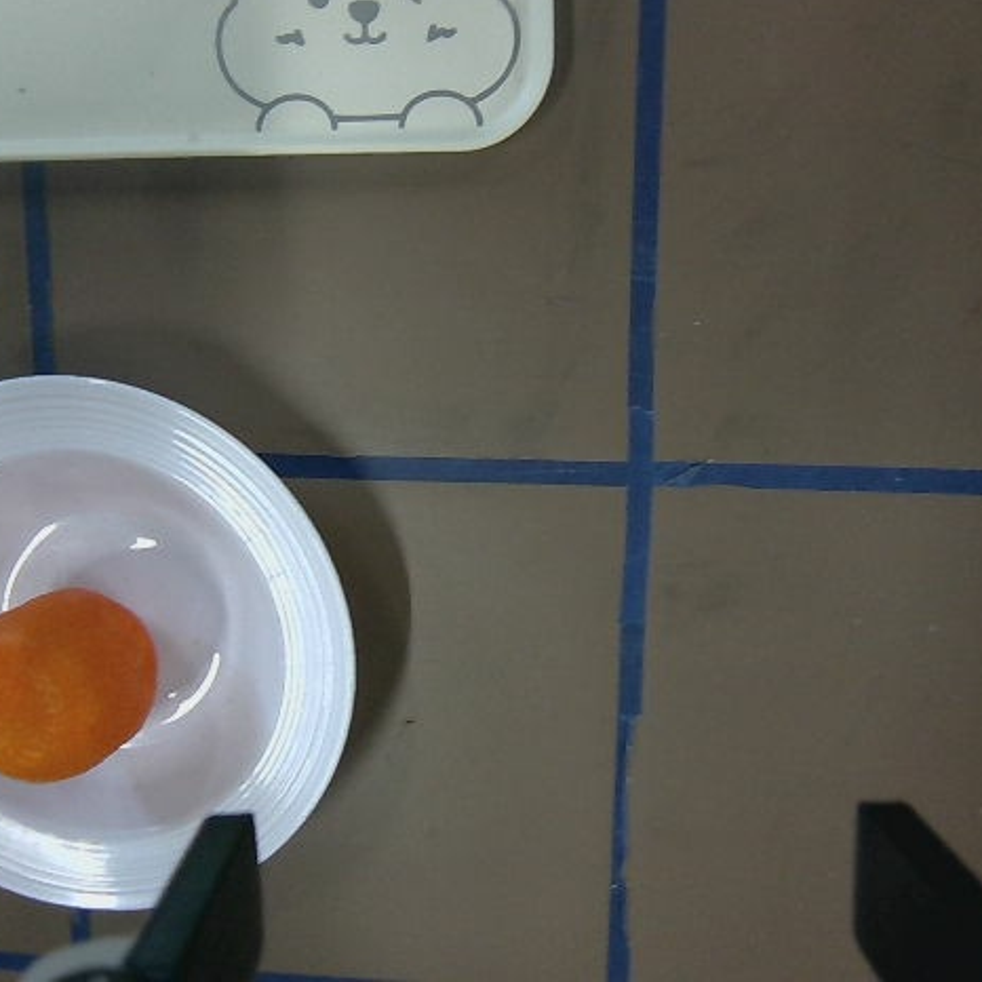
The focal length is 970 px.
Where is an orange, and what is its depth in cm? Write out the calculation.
Pixel: (49, 685)
Endpoints: (6, 612), (104, 759)
Apparent size = sqrt((104 - 6)^2 + (759 - 612)^2) = 177 px
Real size ≈ 6.7 cm
Depth = focal length * real size / apparent size = 970 * 6.7 / 177 = 36.7 cm
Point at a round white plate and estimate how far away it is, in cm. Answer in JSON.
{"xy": [26, 487], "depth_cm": 39.3}
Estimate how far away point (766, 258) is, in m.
0.372
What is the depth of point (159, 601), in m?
0.413
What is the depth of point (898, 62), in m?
0.357
